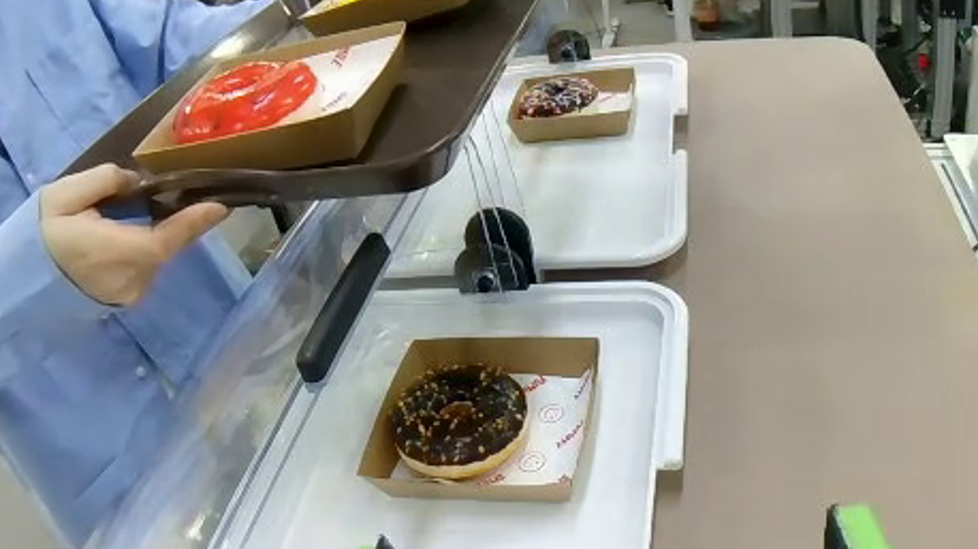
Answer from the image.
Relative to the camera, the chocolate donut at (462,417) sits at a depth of 51.2cm.
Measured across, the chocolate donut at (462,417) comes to 9.2cm.
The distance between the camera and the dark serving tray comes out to 51.5cm.
